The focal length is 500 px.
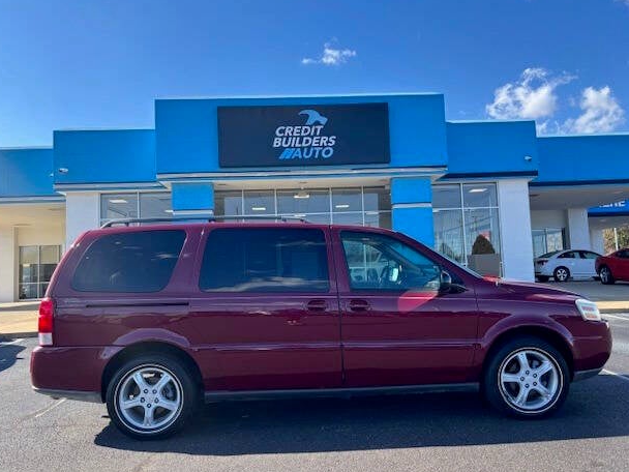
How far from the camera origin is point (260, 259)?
463cm

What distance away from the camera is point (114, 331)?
14.4ft

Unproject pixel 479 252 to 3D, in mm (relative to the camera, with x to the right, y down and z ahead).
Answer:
(5764, 559, 17571)

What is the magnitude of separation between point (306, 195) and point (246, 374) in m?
13.7

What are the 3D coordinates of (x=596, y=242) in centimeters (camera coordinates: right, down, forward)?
(2006, 48, 3576)

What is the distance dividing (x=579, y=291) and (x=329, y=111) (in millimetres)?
10083

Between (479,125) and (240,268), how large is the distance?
14828mm

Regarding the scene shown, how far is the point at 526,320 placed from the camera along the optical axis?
15.2 ft

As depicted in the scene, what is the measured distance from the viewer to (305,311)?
4.45 metres

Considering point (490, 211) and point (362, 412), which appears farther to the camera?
point (490, 211)

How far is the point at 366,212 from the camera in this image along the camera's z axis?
17897 mm

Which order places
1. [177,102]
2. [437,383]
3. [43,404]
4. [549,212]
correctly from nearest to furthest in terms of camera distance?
[437,383], [43,404], [177,102], [549,212]

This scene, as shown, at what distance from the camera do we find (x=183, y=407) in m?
4.42

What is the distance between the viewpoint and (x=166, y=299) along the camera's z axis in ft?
14.5

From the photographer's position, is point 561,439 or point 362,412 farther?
point 362,412

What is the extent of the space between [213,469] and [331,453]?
0.92 meters

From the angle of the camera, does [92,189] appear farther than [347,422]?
Yes

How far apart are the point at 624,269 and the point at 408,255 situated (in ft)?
57.5

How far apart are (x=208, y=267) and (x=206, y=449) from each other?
1538mm

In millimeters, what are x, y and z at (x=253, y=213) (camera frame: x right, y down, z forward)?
(-2100, -773, 17492)

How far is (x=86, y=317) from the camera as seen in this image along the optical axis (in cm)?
440

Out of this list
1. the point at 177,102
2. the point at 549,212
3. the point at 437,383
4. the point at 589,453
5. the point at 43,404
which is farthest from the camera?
the point at 549,212

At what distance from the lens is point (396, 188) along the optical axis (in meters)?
16.2
